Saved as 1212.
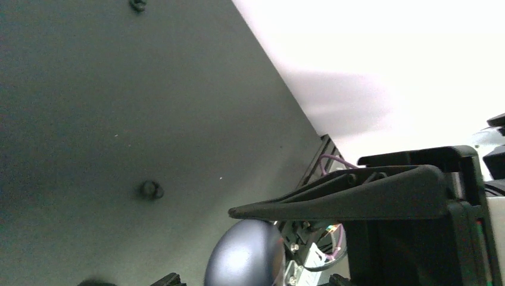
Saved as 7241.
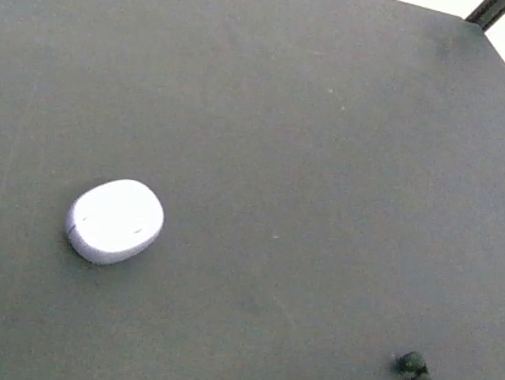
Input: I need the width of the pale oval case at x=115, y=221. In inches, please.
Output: approx. 2.4 inches
